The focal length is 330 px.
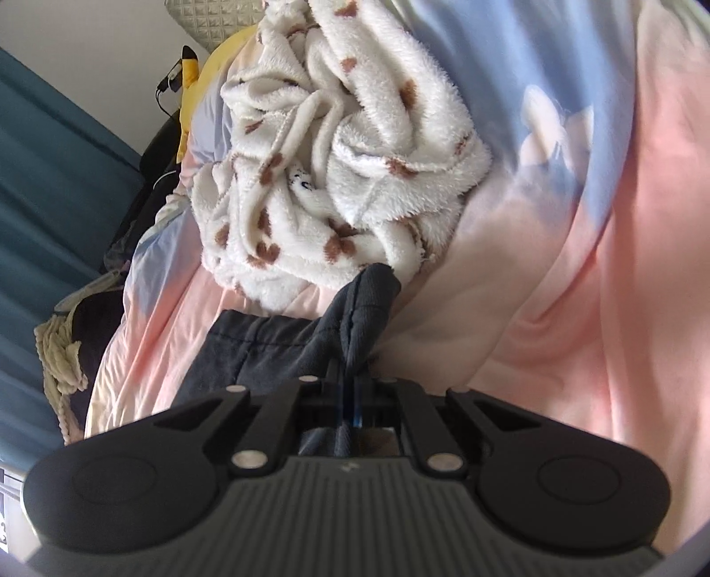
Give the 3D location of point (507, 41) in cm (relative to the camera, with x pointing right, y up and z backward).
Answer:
(11.0, 17.1, -16.3)

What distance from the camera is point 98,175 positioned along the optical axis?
1253 mm

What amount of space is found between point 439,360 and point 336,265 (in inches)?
3.23

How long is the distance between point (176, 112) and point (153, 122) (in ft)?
0.859

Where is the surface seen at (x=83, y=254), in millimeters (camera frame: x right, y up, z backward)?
(-1254, 154, -1189)

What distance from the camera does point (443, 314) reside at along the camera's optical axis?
16.5 cm

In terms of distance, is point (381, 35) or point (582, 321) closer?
point (582, 321)

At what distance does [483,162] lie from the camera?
17.1 centimetres

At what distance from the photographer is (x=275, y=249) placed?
0.226 meters

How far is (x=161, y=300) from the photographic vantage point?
366mm

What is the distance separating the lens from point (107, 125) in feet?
4.114

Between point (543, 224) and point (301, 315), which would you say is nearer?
point (543, 224)

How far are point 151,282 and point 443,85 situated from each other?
391 millimetres

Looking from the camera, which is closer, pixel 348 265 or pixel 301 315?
pixel 348 265

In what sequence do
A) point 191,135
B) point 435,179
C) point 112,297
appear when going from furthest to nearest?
point 112,297 > point 191,135 > point 435,179

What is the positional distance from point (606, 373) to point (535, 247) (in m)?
0.071

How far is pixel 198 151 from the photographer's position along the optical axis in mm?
538

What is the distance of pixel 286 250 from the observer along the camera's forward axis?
8.57 inches

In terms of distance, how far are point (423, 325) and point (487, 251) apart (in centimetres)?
5.1

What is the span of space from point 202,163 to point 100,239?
118.2 cm

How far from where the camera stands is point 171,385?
0.304 metres

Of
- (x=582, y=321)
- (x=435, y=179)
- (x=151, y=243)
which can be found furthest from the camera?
(x=151, y=243)

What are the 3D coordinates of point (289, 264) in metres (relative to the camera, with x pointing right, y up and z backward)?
(-0.039, 0.015, -0.219)
